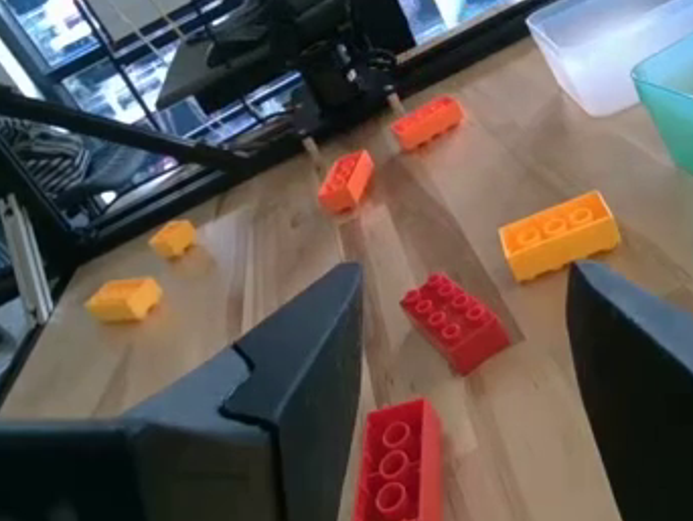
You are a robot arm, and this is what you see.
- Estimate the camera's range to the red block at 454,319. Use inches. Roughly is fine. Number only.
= 14
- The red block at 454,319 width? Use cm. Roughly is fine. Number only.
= 3
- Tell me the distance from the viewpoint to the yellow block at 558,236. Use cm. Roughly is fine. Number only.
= 37
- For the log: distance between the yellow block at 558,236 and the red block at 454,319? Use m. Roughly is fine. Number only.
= 0.08
